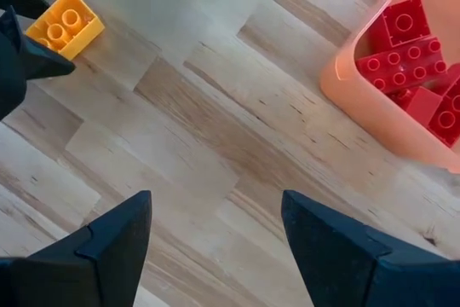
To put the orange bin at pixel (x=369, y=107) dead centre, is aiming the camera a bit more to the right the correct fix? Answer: yes
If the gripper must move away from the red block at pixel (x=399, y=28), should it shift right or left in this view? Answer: left
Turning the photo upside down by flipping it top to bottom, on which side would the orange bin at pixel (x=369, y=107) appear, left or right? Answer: right
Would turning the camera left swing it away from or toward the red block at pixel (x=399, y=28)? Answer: away from
